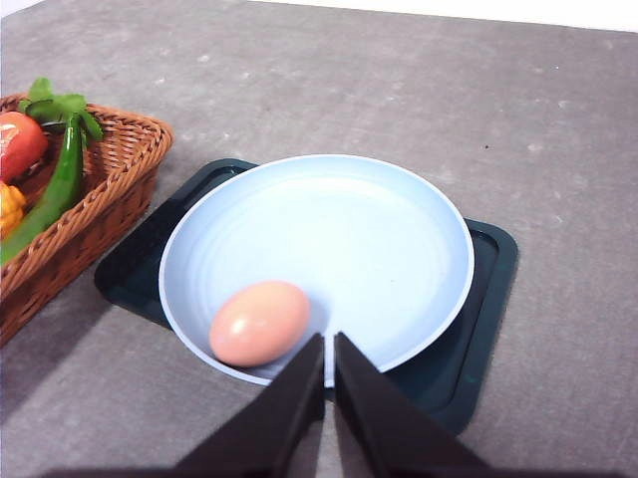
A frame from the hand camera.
Checking the brownish-pink egg at (260, 324) against the light blue plate at (358, 239), the farther from the camera turns out to be the light blue plate.
Between the black tray at (479, 328) and the green pepper at (54, 189), the one that lies farther from the camera is the green pepper.
Measured in 3D, the distance from the spot at pixel (118, 155) to the black tray at (479, 328) is 12.3 in.
